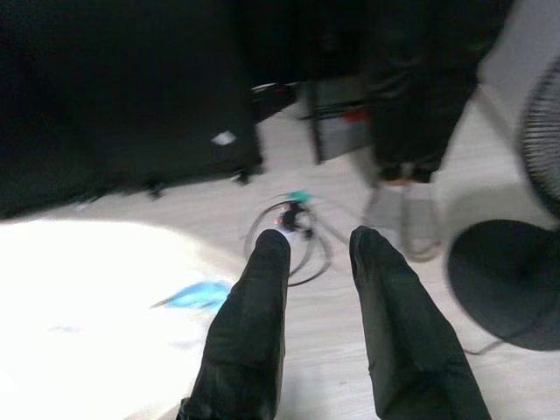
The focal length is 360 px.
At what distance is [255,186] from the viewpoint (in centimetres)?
118.6

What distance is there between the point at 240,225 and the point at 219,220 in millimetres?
73

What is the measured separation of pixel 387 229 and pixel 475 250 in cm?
23.2

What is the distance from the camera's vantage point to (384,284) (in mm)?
73

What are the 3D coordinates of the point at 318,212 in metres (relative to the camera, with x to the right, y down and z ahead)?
(0.110, 0.006, 1.080)

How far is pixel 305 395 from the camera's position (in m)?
0.773

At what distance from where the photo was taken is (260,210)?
1113mm

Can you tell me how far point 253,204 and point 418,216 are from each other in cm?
49.7

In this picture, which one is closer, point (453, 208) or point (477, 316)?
point (477, 316)

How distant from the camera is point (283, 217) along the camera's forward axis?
3.525 feet

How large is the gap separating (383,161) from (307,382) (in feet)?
1.808

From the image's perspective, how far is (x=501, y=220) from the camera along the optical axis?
3.230 ft

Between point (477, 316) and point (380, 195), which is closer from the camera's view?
point (477, 316)

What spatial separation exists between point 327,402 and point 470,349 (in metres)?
0.354

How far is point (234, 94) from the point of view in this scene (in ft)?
2.863

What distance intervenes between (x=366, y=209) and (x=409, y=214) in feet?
0.399

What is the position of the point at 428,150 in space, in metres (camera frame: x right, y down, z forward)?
(0.355, -0.144, 0.861)

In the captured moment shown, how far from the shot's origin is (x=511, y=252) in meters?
0.932

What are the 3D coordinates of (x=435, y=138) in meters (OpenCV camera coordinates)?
(0.363, -0.169, 0.839)

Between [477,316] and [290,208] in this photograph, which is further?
[290,208]

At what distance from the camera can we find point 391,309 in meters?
0.068
